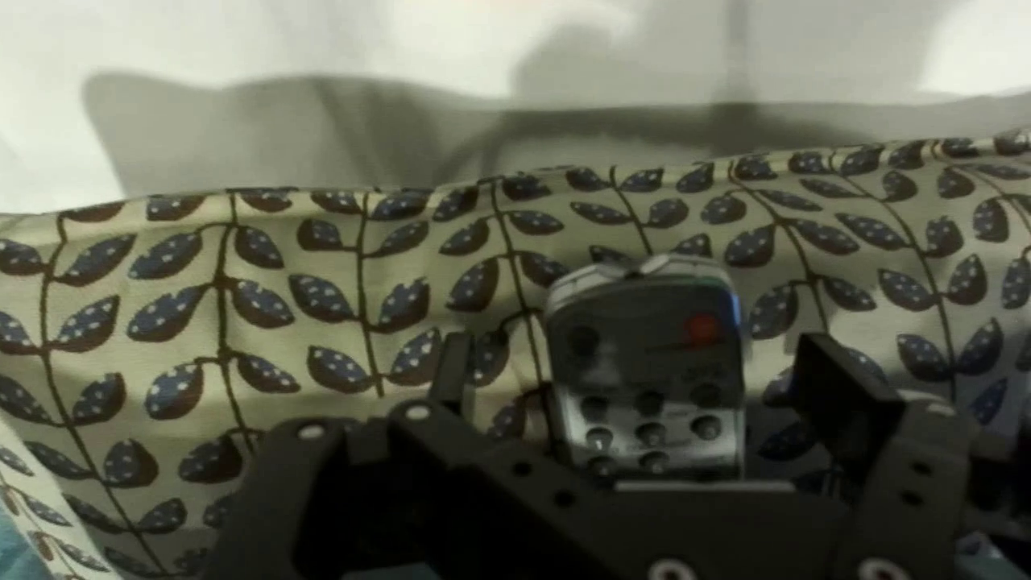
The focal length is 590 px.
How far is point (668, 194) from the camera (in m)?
0.200
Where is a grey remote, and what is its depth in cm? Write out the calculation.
Pixel: (648, 367)
Opposite edges: (551, 368), (744, 363)
Apparent size = √((744 − 551)² + (368 − 363)²) = 193 px
Real size ≈ 4.7 cm
Depth = focal length × real size ÷ apparent size = 590 × 4.7 ÷ 193 = 14.4 cm
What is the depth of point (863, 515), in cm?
7.9
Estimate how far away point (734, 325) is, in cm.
14.0
